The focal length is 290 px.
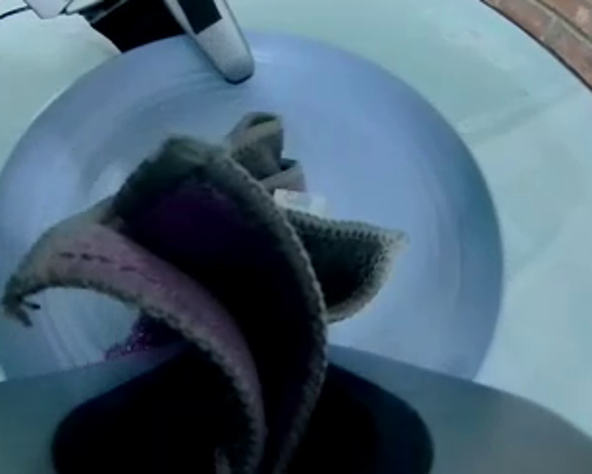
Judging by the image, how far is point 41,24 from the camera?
19.8 centimetres

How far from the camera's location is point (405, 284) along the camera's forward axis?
14.4cm

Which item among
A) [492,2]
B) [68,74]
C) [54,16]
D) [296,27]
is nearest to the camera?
[54,16]

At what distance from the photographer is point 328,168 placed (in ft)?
0.552

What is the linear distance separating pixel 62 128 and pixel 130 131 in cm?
4.0

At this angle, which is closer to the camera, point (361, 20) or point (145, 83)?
point (145, 83)

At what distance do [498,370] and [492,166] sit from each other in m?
0.144

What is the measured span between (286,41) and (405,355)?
20.3cm

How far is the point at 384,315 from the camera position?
0.448 ft

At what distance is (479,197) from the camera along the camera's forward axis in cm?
14.8

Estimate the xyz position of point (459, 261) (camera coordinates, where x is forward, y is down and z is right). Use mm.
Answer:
(145, 14, 84)

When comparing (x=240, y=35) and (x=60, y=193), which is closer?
(x=60, y=193)

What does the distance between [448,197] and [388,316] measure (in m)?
0.075

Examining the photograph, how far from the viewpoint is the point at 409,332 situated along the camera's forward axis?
0.436 ft

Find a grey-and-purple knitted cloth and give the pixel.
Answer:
(216, 280)

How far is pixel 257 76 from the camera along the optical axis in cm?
18.3

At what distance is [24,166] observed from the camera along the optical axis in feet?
0.359

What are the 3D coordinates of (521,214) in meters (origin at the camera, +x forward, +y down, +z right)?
(0.187, -0.011, 0.162)
